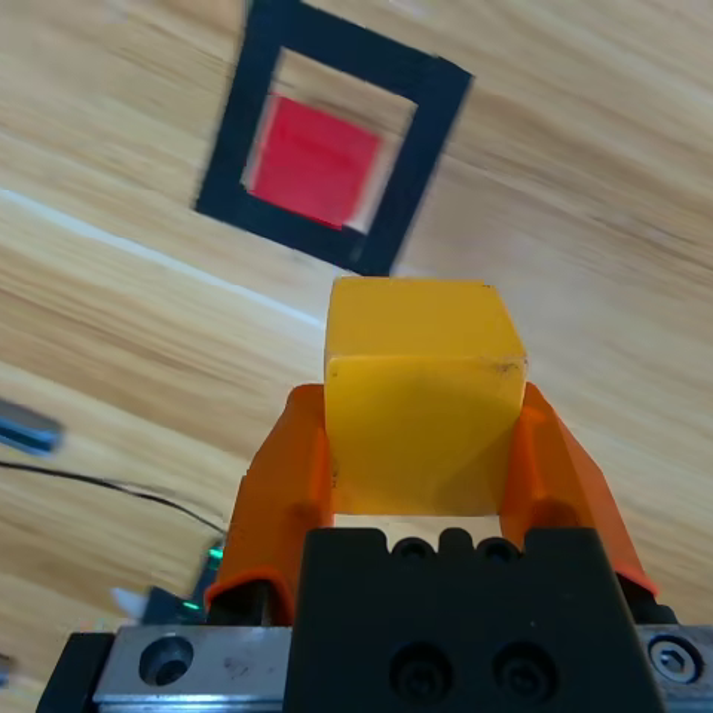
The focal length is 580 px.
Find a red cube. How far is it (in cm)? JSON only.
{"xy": [315, 159], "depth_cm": 26.4}
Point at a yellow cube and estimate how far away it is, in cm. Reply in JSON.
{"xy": [427, 364], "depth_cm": 11.6}
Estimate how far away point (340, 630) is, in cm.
6.8
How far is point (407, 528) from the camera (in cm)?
31.3
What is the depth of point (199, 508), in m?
0.331
